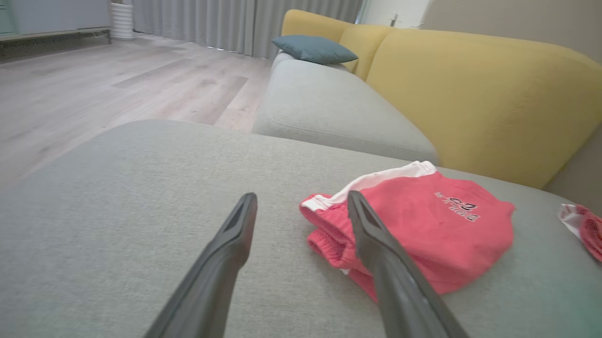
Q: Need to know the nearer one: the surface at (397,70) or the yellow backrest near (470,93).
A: the yellow backrest near (470,93)
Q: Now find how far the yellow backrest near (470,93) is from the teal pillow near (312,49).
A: approximately 112.6 cm
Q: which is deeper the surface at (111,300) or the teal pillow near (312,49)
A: the teal pillow near (312,49)
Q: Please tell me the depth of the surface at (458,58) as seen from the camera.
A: approximately 73.6 cm
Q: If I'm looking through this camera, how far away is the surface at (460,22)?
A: approximately 118.3 cm
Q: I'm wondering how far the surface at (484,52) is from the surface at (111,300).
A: approximately 95.4 cm
